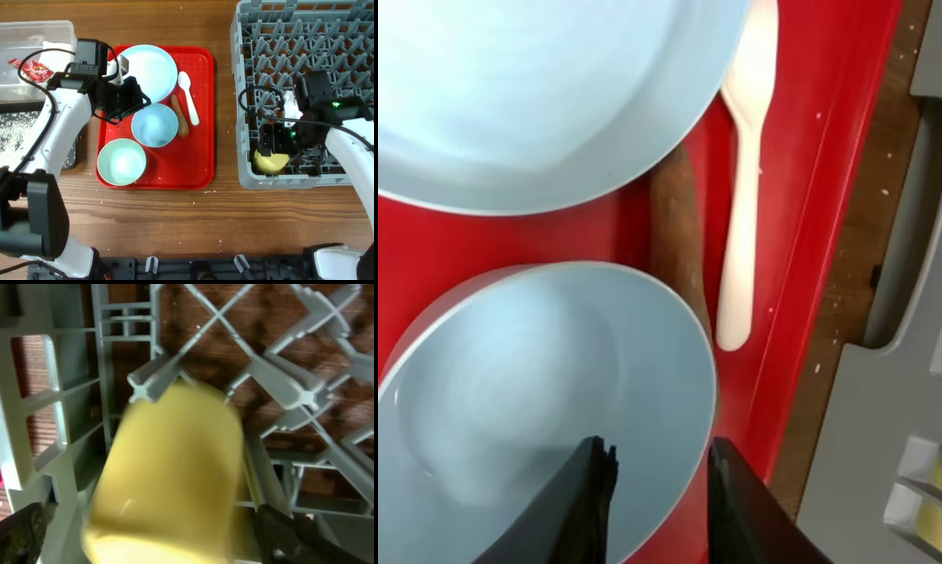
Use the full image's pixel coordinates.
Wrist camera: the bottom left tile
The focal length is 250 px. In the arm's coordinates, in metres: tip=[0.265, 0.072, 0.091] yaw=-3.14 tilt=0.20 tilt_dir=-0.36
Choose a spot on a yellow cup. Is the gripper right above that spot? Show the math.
Yellow cup: at (164, 478)
Where the gripper would land: (153, 501)
Error right in the picture ≈ 0.003 m
Error up in the picture ≈ 0.006 m
Picture right, in the arm's axes = (cos(yaw), sin(yaw)) = (cos(-3.14), sin(-3.14)) = (-1.000, -0.002)
Picture up, in the arm's axes = (-sin(yaw), cos(yaw)) = (0.002, -1.000)
Move = error right × picture right + error up × picture up = 0.003 × (-1.000, -0.002) + 0.006 × (0.002, -1.000) = (-0.003, -0.006) m
New position = tip + move = (0.265, 0.072) + (-0.003, -0.006) = (0.262, 0.066) m
Length of the move = √((-0.003)² + (-0.006)²) = 0.007 m
Lined up (within 0.02 m)? 0.007 < 0.02, so yes
